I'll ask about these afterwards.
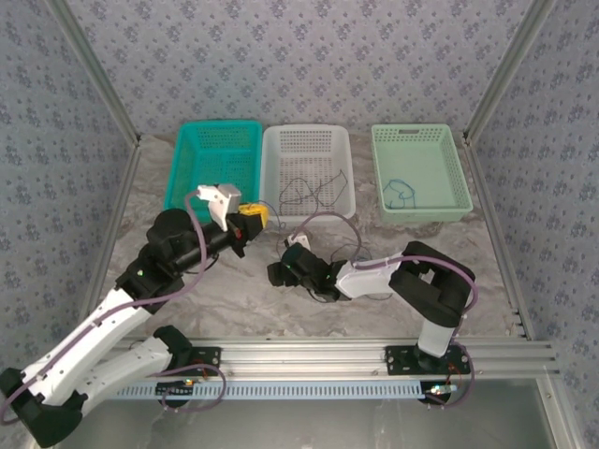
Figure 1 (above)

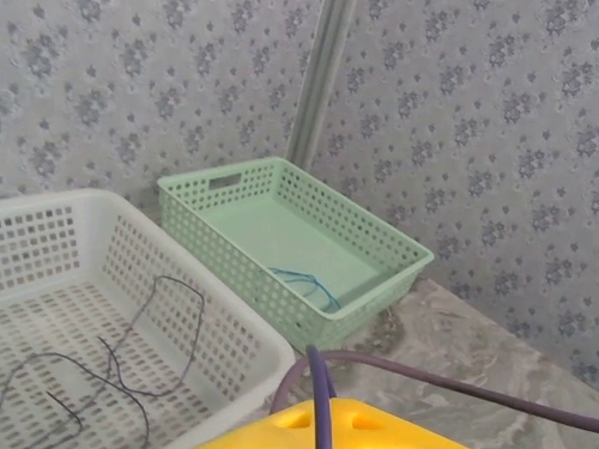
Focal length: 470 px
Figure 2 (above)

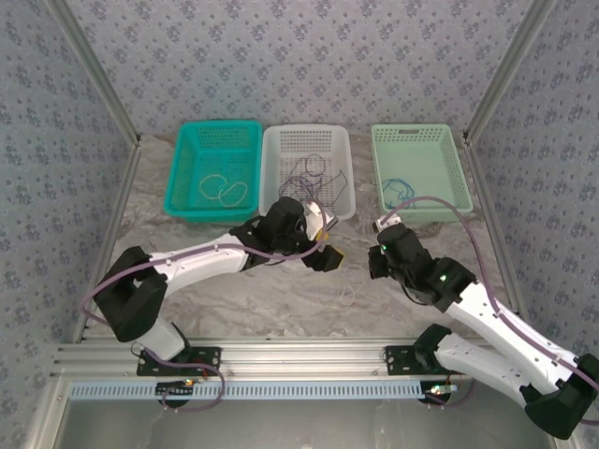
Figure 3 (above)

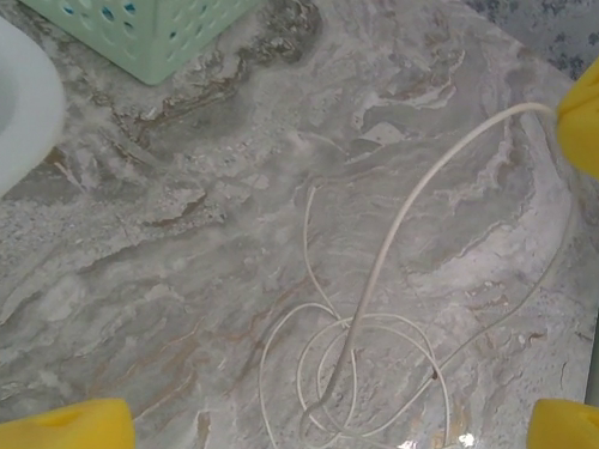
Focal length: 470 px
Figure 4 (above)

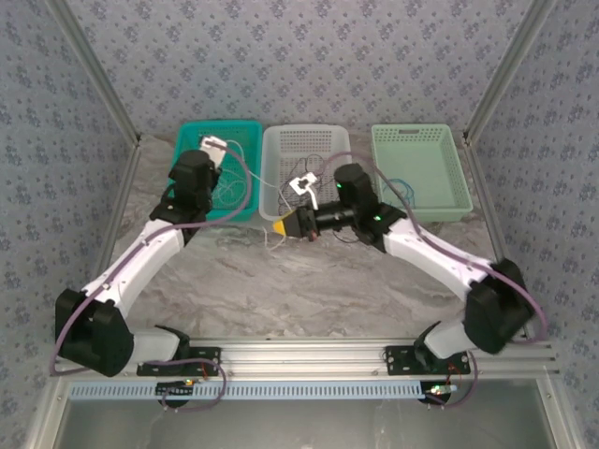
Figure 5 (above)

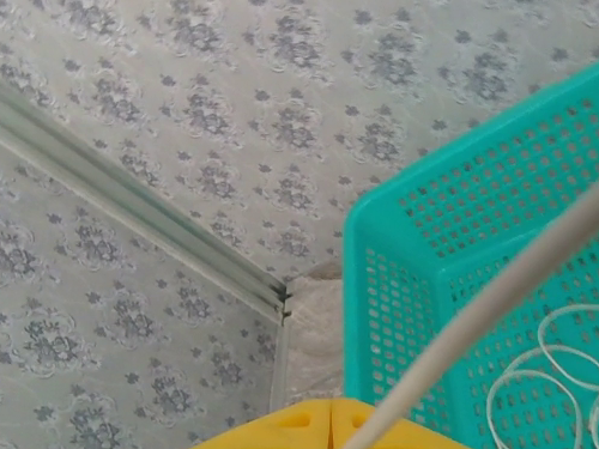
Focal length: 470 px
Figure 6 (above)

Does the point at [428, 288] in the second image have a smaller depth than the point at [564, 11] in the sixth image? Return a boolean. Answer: false
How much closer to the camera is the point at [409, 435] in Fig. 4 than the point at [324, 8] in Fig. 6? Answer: 5.8 inches
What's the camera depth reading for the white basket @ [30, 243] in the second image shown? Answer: ~20.9 inches
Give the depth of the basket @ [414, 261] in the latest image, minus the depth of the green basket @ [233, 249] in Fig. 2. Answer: -6.1 inches
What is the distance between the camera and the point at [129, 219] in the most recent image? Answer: ~21.0 inches
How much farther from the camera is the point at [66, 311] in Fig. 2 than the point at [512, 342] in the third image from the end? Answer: 9.4 inches
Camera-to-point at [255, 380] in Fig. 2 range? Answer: ~17.3 inches
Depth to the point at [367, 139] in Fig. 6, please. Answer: ~18.7 inches
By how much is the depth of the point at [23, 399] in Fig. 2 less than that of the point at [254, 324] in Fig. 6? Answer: 7.8 inches
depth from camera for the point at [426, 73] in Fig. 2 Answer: ~30.7 inches
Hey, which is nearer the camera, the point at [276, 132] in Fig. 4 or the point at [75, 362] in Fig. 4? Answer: the point at [75, 362] in Fig. 4
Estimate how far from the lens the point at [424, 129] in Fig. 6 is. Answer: ~18.2 inches
